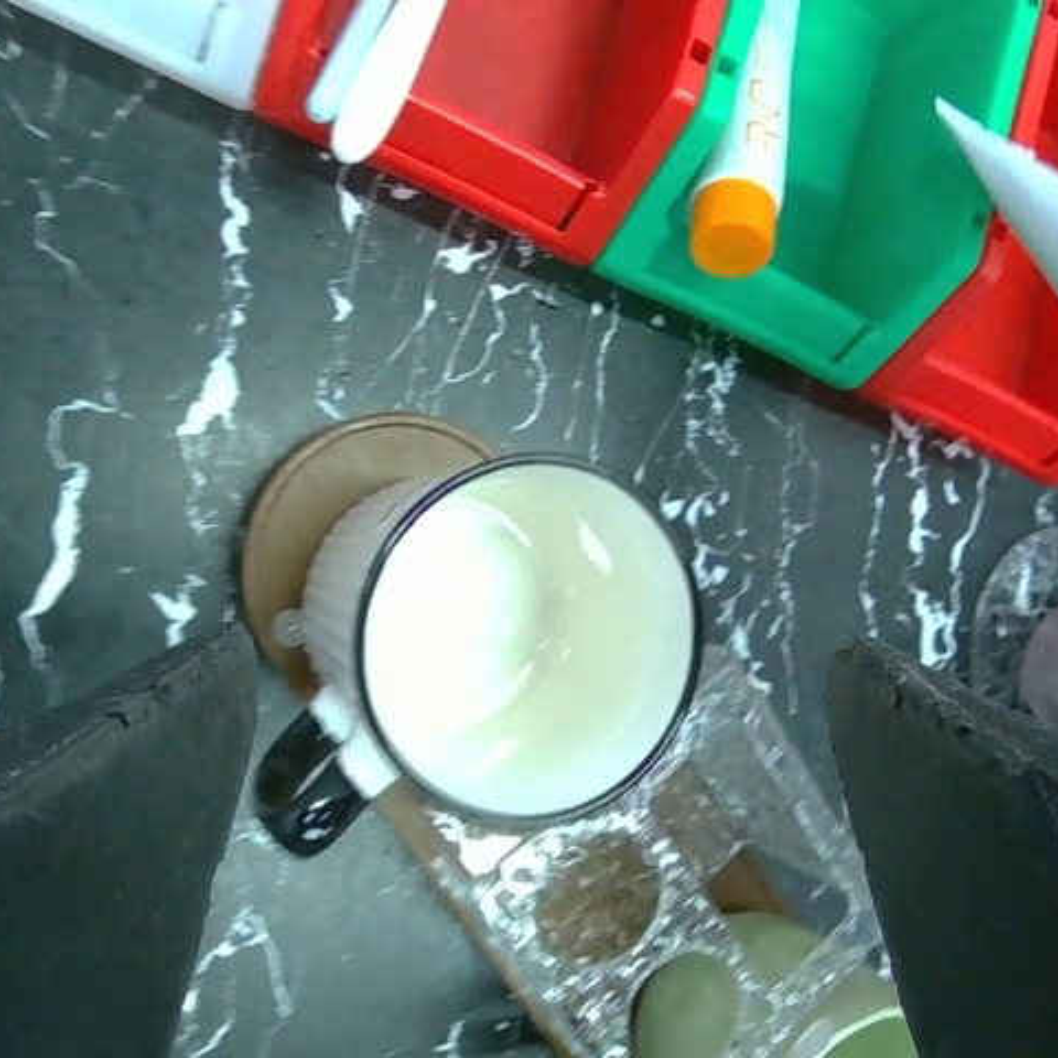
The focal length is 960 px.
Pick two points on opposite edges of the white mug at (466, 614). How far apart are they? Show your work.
True size ≈ 8.0 cm
Edges: (447, 476), (495, 819)
Size in the image = √((495 - 447)² + (819 - 476)²) = 346 px
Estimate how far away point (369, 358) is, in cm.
33.0
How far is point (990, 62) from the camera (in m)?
0.34
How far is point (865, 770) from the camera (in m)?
0.13
